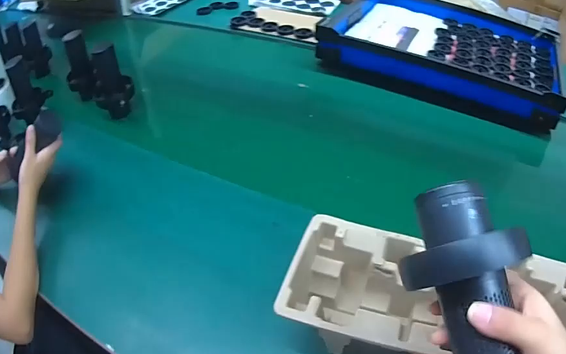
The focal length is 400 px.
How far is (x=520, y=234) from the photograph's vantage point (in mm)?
245

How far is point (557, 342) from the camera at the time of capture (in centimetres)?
21.3

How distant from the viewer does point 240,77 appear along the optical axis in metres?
0.918

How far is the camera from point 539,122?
74.3cm

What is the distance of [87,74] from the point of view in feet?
2.791

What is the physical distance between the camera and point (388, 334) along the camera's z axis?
0.378 metres

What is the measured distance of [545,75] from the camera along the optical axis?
0.853m

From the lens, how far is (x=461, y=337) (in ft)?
0.798
